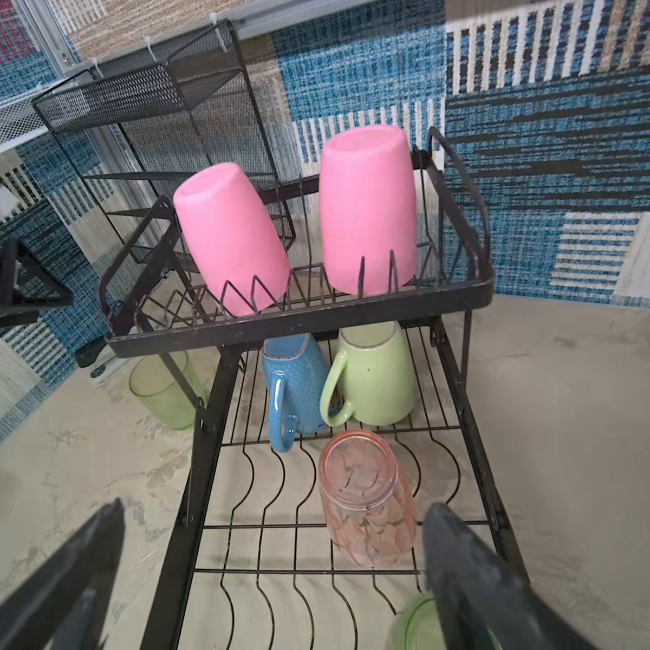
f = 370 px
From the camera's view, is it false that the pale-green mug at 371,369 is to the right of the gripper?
no
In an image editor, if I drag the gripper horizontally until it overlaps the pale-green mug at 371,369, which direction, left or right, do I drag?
right
